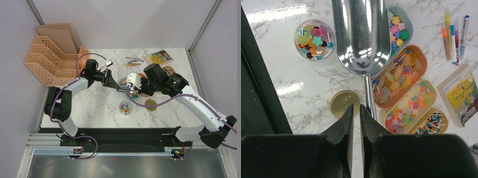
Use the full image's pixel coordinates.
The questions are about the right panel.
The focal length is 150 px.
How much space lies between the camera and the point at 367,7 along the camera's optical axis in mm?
144

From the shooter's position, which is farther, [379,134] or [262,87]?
[262,87]

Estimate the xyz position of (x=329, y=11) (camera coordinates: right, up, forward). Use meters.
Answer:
(-0.071, 0.185, 0.342)

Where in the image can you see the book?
(461, 94)

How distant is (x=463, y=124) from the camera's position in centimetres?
52.9

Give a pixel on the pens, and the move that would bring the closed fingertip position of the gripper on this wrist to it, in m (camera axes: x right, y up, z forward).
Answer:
(453, 33), offset (0.298, 0.194, 0.296)

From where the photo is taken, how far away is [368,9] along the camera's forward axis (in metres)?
0.145

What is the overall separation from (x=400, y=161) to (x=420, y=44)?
464 millimetres

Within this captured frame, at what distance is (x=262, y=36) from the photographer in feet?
1.034

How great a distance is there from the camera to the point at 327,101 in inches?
15.39

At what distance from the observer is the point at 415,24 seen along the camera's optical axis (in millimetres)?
414

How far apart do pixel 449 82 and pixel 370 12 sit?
1.426ft

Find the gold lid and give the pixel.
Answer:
(345,104)

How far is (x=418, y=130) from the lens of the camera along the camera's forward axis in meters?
0.486

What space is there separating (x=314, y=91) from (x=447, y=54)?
1.395 ft

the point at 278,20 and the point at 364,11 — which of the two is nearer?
the point at 364,11

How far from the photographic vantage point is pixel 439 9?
424mm

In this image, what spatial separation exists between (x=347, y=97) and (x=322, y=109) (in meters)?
0.075

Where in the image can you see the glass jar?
[314,38]

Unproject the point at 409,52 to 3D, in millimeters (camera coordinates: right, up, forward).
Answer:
(142, 105, 408)

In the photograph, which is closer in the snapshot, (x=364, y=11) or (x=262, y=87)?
(x=364, y=11)
